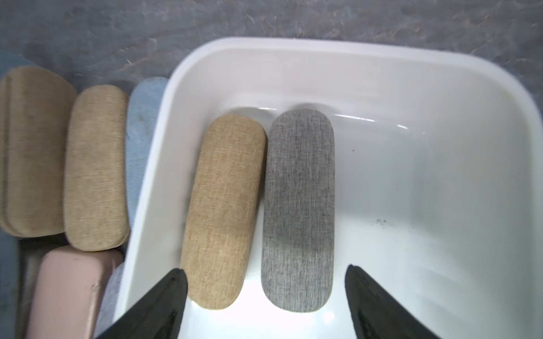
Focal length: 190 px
So how far away from us is point x=261, y=213 in this picture? Give it in millimeters. Number only.
187

What is the distance between the camera and point x=133, y=184? Give it in millimeters. Number only.
185

Given point x=482, y=285 and point x=455, y=131, return the one closer to the camera.
point x=482, y=285

What's the z-distance of point x=92, y=80 from the camera? Give it in millimeters. Number only.
239

Estimate the distance between the camera and point x=252, y=270. Give it in millimeters. Number only.
187

